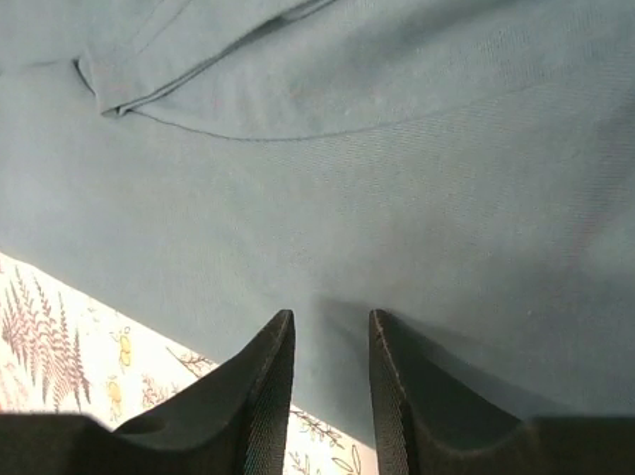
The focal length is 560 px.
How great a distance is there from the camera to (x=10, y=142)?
1.087 feet

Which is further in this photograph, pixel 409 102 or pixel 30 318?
pixel 30 318

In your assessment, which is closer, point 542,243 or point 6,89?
point 542,243

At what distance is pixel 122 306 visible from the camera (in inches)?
10.40

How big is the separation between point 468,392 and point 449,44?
7.6cm

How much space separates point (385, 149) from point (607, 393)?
7.4cm

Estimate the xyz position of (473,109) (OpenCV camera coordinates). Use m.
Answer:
(0.034, -0.028, 0.121)

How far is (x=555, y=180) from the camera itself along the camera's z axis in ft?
0.365

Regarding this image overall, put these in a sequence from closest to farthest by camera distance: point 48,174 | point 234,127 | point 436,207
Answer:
point 436,207 → point 234,127 → point 48,174

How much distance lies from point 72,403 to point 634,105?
34.3 centimetres

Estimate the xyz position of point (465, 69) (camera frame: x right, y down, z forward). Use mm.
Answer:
(32, -36, 121)

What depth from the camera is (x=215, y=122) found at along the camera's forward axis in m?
0.183

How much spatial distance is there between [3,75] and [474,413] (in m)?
0.345

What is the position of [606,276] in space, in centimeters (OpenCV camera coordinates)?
(5.7, 0.8, 10.7)

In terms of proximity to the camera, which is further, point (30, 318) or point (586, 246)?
point (30, 318)

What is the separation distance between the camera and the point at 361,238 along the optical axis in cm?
15.0

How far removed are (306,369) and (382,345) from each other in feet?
0.216

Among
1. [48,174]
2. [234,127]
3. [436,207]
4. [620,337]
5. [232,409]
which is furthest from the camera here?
[48,174]

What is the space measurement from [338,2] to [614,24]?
0.065m

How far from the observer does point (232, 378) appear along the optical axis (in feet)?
0.317

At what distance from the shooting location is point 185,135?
20.0cm

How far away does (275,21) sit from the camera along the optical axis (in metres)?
0.155

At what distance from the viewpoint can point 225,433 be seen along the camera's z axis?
2.76 inches
